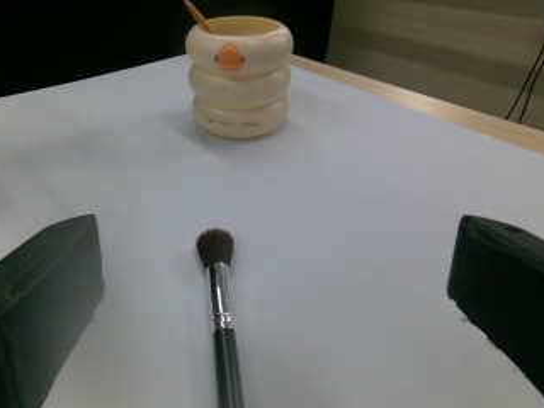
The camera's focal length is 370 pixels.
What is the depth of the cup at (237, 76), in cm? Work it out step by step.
Real span: about 9.7 cm
Edge pixels: (189, 76), (289, 76)
Apparent span = 289 - 189 = 100 px
Depth = focal length * real span / apparent span = 370 * 9.7 / 100 = 35.9 cm
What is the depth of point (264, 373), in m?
0.183
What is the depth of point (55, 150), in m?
0.365
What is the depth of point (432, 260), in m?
0.240
